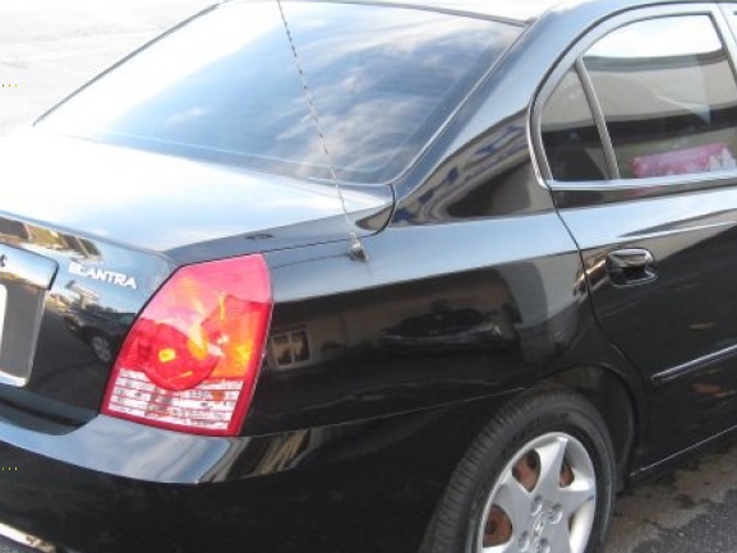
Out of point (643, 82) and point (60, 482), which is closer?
point (60, 482)

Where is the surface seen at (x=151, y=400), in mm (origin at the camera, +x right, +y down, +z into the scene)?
(-437, 250, 2616)

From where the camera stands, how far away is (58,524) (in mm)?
2693

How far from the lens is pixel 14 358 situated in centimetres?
279

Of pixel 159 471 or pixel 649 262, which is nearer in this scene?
pixel 159 471

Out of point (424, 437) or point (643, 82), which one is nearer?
point (424, 437)

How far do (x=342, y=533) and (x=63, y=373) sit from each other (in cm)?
68

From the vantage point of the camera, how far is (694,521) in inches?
155

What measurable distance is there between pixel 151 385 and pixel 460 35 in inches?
52.8

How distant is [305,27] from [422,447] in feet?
4.59

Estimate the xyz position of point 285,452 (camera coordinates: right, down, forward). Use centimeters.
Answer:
(-17, 36, 263)

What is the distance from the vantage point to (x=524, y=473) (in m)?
3.15

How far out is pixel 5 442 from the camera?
274cm

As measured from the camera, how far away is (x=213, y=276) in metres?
2.60

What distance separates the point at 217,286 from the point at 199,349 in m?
0.13

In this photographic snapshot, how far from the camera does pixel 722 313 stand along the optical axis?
3561 millimetres

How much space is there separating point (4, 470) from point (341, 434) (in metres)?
0.72

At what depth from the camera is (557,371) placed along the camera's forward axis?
3.07 meters

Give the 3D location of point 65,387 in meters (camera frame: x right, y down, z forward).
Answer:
(-0.63, 0.23, 2.71)

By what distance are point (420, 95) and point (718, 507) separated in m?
1.73

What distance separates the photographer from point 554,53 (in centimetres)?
331
